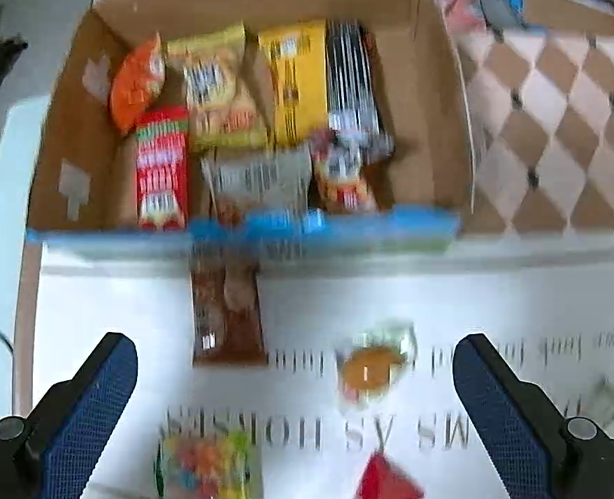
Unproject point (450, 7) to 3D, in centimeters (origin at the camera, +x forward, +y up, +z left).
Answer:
(78.5, 51.1, -31.3)

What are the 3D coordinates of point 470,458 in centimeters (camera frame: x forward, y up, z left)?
(30.1, -16.9, -13.2)

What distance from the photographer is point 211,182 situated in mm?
353

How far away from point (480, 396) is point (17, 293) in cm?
48.1

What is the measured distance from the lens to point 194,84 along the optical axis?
0.361 meters

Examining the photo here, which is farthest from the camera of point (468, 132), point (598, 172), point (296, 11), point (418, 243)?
point (296, 11)

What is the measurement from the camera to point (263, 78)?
0.403 m

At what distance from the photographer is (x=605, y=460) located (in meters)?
0.060

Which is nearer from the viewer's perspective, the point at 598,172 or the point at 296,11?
the point at 598,172

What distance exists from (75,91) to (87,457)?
370 mm

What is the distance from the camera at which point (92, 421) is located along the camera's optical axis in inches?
3.24

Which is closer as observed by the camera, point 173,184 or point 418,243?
point 418,243

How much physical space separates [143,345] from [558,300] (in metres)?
0.363

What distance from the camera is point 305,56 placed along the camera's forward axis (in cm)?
35.2

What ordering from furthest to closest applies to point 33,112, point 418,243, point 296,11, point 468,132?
1. point 33,112
2. point 296,11
3. point 418,243
4. point 468,132

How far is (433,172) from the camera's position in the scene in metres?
0.348

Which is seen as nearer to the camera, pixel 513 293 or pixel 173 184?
pixel 513 293

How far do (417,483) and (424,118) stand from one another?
31.0 cm

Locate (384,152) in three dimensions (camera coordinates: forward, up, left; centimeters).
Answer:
(30.3, 6.9, -5.6)

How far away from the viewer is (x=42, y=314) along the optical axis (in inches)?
15.47

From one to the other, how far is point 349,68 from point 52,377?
414mm

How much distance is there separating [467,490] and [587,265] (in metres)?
0.213

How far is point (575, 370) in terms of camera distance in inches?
11.84
